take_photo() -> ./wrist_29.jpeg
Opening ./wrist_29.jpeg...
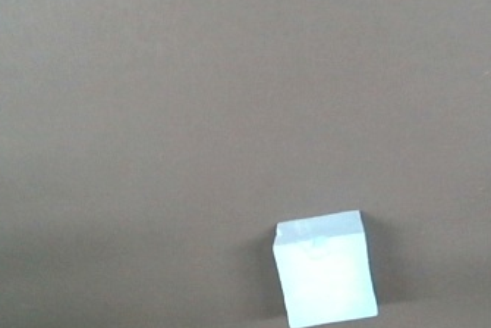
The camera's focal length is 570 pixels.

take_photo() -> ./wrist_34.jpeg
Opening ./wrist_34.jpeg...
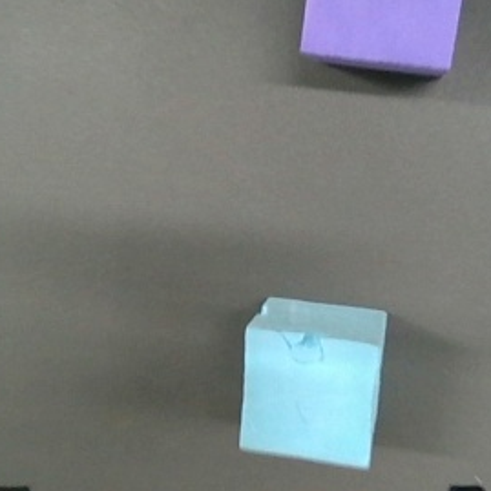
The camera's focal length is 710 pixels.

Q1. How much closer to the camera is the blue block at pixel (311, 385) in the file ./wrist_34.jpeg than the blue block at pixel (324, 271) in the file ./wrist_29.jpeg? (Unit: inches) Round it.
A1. 2 inches

